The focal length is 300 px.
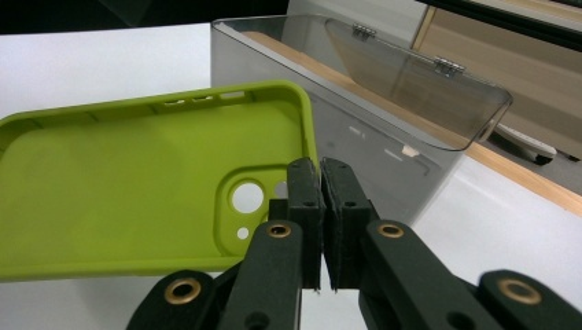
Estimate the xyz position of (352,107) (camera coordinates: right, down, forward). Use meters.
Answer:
(0.039, -0.036, 0.187)

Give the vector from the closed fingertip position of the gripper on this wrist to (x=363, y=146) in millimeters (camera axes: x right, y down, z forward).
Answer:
(38, -18, 81)

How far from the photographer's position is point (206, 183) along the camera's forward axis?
0.103 meters

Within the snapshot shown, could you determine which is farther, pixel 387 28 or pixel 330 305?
pixel 387 28

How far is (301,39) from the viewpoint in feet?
1.183

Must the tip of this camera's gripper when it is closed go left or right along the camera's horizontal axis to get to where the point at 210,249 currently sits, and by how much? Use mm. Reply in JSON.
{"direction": "left", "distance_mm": 34}

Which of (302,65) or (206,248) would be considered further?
(302,65)

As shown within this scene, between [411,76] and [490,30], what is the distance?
1109 mm

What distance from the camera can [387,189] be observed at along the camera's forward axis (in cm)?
19.3

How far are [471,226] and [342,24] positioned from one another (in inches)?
10.14

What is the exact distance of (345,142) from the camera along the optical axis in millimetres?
201

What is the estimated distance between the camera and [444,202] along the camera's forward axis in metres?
0.283

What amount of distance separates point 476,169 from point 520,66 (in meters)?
1.080

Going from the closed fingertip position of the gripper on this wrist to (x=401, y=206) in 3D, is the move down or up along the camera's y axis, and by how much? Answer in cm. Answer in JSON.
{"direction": "down", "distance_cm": 2.1}

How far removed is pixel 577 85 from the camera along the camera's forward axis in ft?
3.388

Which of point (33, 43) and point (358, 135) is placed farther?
point (33, 43)

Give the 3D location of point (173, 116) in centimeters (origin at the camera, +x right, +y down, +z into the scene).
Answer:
(-4.8, -2.0, 12.3)

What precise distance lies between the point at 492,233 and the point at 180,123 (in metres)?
0.277

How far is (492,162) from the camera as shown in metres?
0.389

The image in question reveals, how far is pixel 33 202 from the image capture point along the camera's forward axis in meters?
0.109

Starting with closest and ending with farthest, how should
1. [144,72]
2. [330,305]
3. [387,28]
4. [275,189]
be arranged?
[275,189] → [330,305] → [144,72] → [387,28]

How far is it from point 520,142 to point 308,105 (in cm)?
207.3

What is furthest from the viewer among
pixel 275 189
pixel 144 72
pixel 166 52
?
pixel 166 52

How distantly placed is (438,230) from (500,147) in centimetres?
188.8

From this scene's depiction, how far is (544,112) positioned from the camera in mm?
1124

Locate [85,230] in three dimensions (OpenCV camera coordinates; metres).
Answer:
(-0.069, 0.022, 0.100)

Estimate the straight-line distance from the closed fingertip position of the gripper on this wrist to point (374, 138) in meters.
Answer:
0.087
